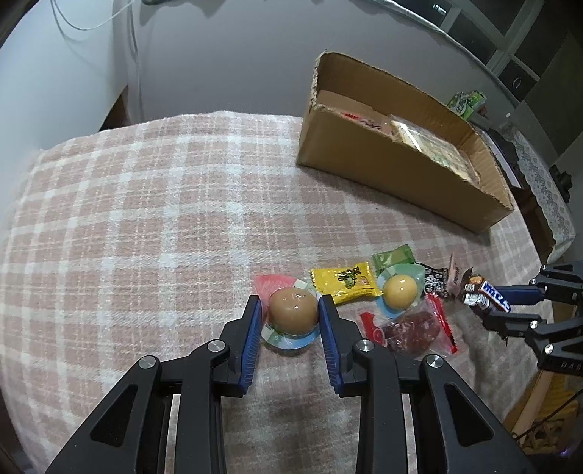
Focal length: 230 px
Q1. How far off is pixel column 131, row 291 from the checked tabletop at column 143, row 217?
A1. 5.5 centimeters.

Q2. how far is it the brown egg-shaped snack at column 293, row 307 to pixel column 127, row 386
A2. 8.2 centimeters.

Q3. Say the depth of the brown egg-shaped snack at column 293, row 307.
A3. 11.0 centimeters.

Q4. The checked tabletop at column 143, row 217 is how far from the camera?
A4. 14.6 centimeters.

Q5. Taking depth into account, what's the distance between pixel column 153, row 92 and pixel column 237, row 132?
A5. 52.8 centimeters.

